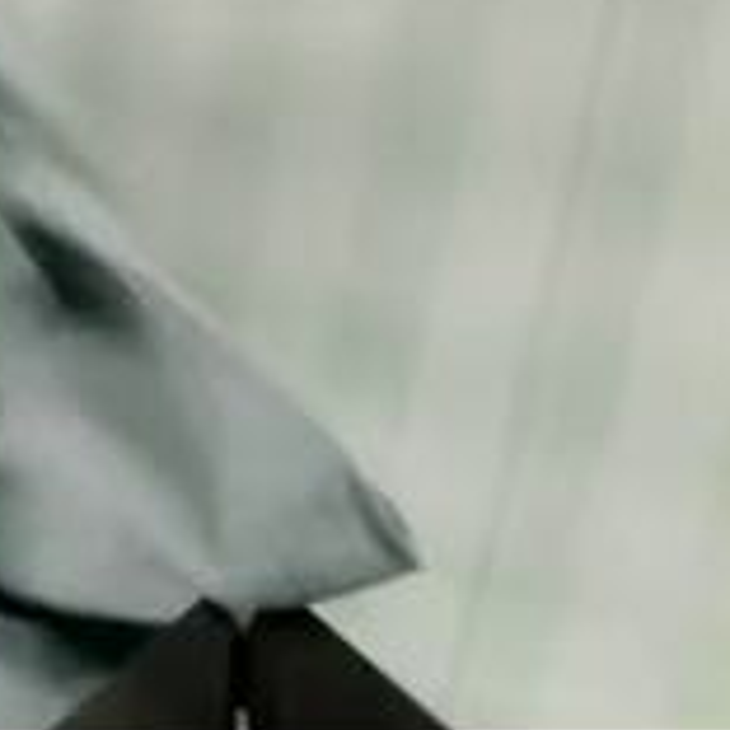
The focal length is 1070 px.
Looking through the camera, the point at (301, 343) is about 46cm away.
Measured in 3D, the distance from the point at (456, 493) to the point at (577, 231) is 11cm.
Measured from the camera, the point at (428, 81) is 45cm away.
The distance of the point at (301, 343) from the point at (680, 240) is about 15cm.
